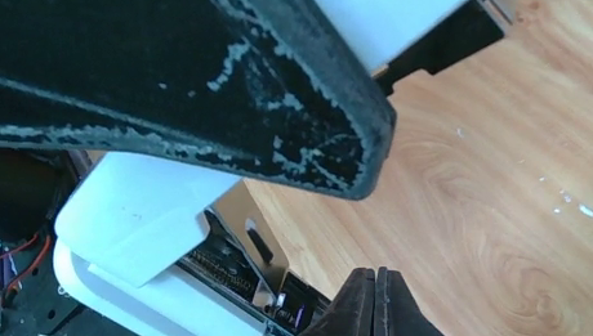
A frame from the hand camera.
Distance of the point at (x=13, y=314) from camera < 900 mm?

yes

how far apart the point at (x=375, y=70) and the point at (x=13, y=314)
Tell me briefly.

About 417 mm, straight-line.

Give me the range from the camera to the point at (x=538, y=325). Tell me briefly.

The depth is 233 mm.

Is the point at (x=375, y=70) nearer to the camera than the point at (x=573, y=316), or the other way round? Tell me briefly.

The point at (x=375, y=70) is closer.

Which sits in front relative to the camera, the point at (x=129, y=220) or the point at (x=301, y=323)? Tell me briefly.

The closer one is the point at (x=129, y=220).

What is the distance between the camera and the point at (x=105, y=211)? Tell me briefly.

That's 102 mm.

Judging from the image, how far is the point at (x=301, y=323) from the point at (x=573, y=316)? Tell me briefly.

Estimated: 156 mm.

